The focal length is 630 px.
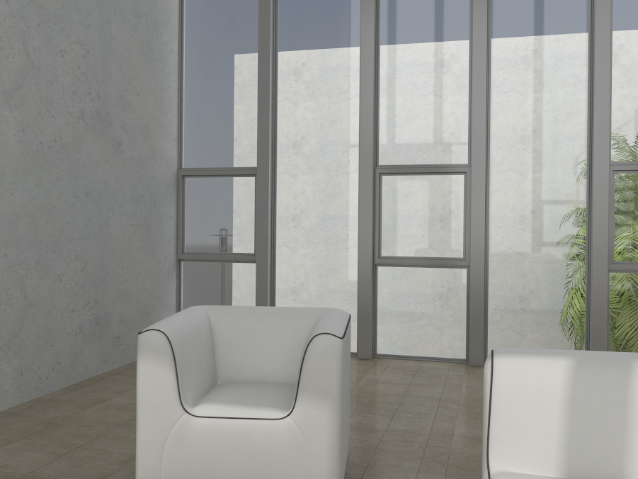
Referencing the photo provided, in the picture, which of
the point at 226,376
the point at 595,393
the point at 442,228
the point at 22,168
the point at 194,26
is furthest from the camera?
the point at 194,26

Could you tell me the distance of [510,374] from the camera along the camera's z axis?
197 cm

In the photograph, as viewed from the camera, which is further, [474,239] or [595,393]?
[474,239]

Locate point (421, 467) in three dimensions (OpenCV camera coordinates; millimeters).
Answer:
(475, 1051, 2909)

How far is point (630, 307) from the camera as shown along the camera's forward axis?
4.80m

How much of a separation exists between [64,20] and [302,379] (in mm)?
3159

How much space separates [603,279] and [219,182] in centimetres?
332

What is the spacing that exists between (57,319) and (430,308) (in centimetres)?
284

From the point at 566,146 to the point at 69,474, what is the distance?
4.10m

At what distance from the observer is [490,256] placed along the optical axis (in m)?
5.08

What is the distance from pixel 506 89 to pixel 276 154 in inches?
79.3

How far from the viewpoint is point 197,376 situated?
2.67 m

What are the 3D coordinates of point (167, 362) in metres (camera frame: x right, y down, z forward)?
(-0.59, 0.48, 2.47)

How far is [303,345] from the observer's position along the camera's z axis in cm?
294

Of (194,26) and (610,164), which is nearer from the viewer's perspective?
(610,164)

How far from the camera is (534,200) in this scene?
16.3ft

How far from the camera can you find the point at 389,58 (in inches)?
207

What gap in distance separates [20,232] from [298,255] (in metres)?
2.33

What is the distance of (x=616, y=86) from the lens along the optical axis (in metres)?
4.80

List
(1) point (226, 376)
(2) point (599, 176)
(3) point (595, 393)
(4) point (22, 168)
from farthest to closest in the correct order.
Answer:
(2) point (599, 176) > (4) point (22, 168) > (1) point (226, 376) > (3) point (595, 393)

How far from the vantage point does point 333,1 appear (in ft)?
17.7

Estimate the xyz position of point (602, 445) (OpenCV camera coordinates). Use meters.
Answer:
(0.84, 0.61, 1.85)
